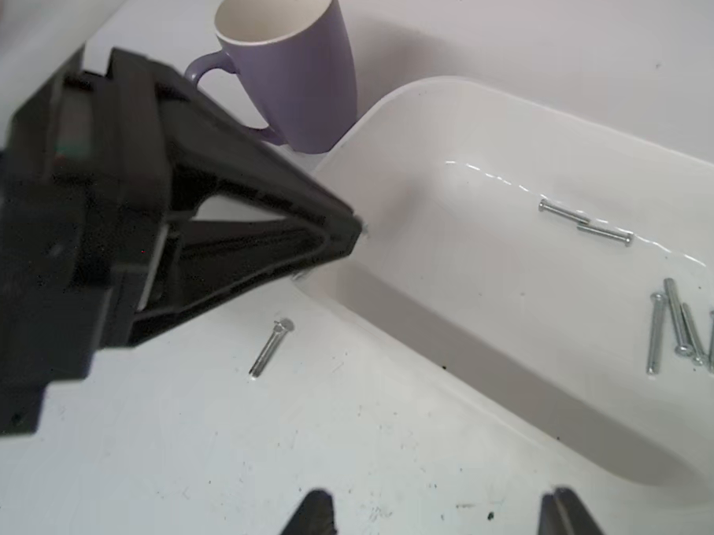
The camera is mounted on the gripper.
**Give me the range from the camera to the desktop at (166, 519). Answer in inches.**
11.7

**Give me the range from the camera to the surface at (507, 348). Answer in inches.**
11.4

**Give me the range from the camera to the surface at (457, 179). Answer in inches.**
14.0

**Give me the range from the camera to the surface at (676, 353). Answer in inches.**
10.3

